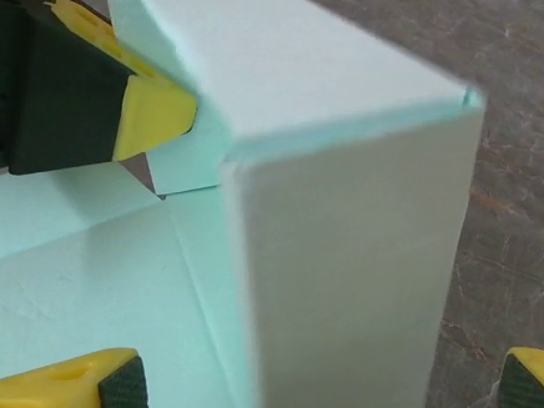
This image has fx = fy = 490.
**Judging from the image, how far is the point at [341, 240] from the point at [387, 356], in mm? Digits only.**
39

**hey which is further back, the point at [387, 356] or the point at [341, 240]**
point at [387, 356]

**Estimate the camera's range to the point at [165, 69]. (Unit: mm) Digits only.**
194

